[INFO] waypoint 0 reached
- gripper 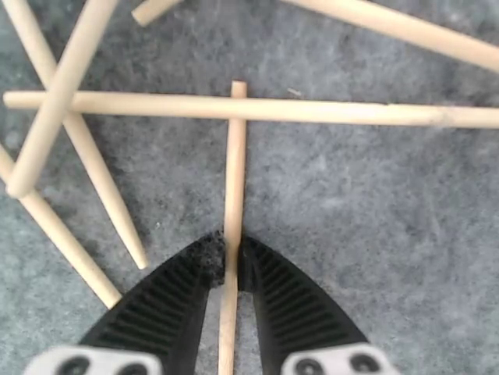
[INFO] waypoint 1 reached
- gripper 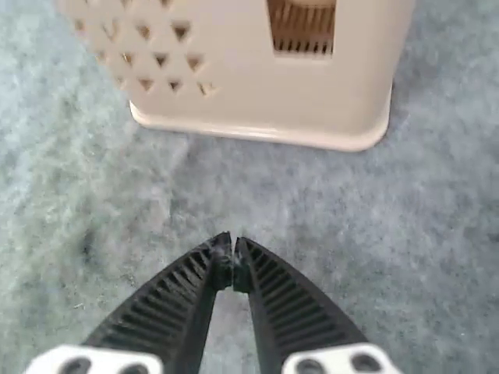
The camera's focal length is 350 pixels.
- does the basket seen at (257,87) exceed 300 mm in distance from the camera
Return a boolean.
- false
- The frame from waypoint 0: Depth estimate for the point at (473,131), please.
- 114 mm
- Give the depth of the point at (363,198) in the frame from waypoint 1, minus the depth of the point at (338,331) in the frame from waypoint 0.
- 74 mm
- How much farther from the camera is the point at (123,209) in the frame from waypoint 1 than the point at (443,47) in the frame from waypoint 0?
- 77 mm
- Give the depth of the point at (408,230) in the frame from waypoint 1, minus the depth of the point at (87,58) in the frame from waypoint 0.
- 54 mm
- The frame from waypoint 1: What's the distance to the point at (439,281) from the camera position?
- 140 mm
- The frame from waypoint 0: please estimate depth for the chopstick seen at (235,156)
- 114 mm
